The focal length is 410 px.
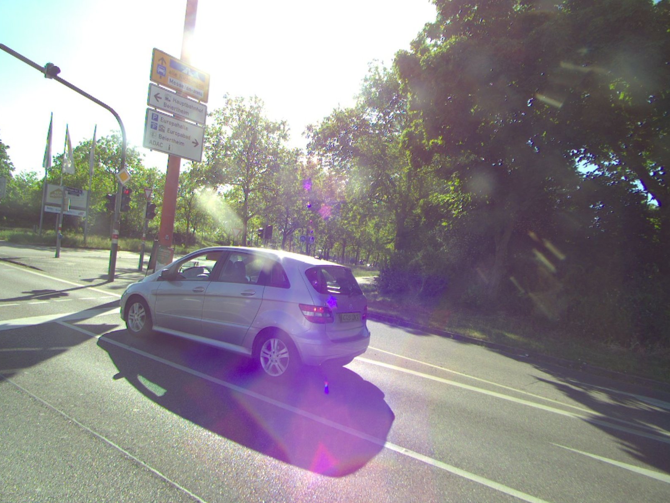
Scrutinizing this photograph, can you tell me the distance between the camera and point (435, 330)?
11.9 meters

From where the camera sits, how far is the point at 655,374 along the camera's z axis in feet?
29.1

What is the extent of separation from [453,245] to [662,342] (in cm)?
819

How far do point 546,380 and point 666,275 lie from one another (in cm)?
1031

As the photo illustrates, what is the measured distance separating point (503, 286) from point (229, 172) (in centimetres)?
2514

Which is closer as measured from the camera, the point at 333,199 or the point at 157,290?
the point at 157,290

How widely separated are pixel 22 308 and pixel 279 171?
89.2ft

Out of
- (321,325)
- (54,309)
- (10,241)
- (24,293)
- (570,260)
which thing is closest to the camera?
(321,325)

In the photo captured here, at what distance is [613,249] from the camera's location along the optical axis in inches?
565

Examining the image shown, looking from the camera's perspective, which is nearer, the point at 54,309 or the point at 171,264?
the point at 171,264

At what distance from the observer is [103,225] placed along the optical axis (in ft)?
241

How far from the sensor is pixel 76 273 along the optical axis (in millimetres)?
14809

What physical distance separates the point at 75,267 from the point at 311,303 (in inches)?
612

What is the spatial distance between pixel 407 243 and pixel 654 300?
2026 cm

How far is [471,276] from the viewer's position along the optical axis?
15842 millimetres

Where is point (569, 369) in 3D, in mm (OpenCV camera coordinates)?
(5187, 2512, 9401)

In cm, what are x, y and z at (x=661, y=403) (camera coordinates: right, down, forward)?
(549, 246, 722)

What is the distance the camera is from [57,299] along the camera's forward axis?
28.9ft

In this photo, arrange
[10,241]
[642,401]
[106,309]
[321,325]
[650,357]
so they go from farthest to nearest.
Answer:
[10,241] → [650,357] → [106,309] → [642,401] → [321,325]

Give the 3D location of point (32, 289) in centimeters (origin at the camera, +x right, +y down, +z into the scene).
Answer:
(-755, 90, 992)

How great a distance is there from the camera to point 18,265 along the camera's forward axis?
14689 millimetres

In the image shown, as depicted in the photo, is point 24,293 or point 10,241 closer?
point 24,293

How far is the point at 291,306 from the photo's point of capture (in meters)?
5.03
